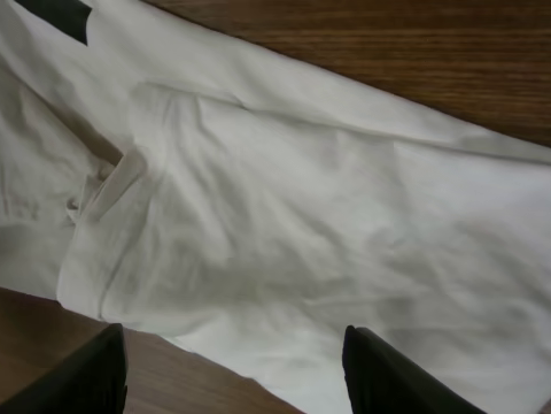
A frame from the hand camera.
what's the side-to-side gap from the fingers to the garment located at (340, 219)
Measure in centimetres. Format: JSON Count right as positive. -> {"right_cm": 4.7}
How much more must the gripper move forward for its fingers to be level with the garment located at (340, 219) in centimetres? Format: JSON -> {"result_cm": 9.3}
